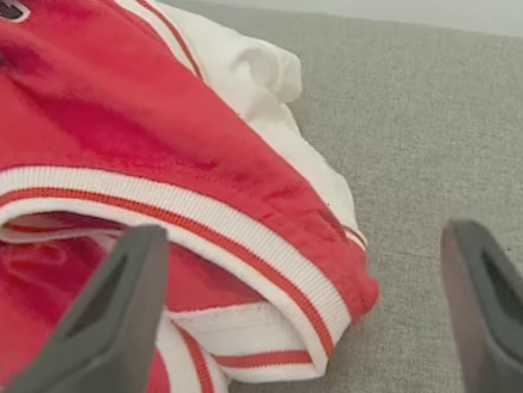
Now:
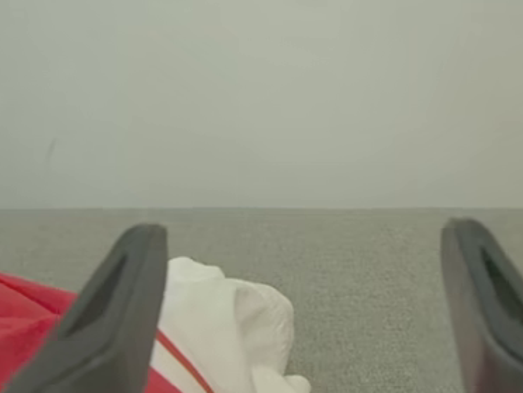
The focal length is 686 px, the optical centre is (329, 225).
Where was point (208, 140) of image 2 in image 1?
out of view
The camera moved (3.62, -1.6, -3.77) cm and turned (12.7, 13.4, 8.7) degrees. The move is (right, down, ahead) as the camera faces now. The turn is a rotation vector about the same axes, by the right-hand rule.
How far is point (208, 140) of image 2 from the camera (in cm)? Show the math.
Same point in image 1: out of view, so can't triangulate
Depth by eye ≈ 65.8 cm
